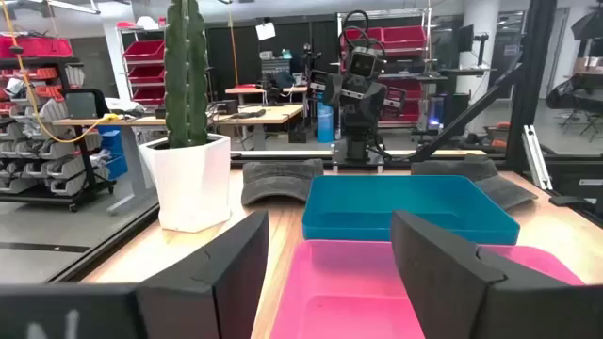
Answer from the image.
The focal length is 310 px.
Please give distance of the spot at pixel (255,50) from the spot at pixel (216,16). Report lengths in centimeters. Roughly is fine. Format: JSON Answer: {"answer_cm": 63}
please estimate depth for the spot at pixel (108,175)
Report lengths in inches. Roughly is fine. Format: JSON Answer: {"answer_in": 130}
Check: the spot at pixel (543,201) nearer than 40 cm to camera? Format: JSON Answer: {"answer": false}
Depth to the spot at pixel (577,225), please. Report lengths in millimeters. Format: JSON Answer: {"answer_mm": 474}
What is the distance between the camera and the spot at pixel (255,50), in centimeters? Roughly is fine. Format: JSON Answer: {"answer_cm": 382}
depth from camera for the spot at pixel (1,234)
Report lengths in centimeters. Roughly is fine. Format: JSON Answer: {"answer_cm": 239}
